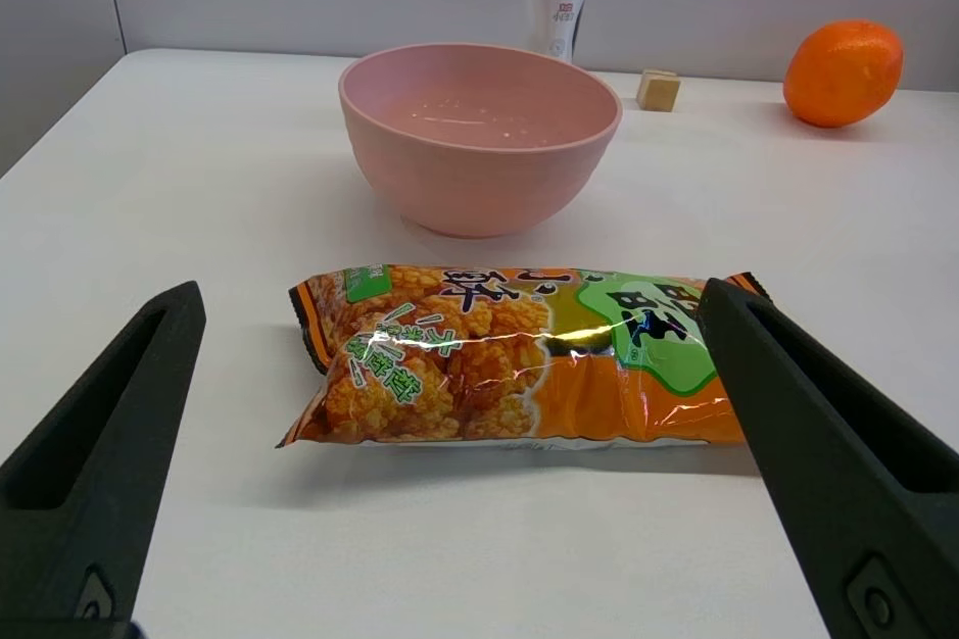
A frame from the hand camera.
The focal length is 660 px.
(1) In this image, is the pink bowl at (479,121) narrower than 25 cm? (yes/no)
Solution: yes
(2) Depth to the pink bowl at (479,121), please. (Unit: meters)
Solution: 0.418 m
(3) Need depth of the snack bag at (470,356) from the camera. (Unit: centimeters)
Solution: 23.3 cm
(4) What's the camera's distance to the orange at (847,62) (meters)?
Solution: 0.479 m
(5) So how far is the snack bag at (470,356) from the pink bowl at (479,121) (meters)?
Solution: 0.235 m
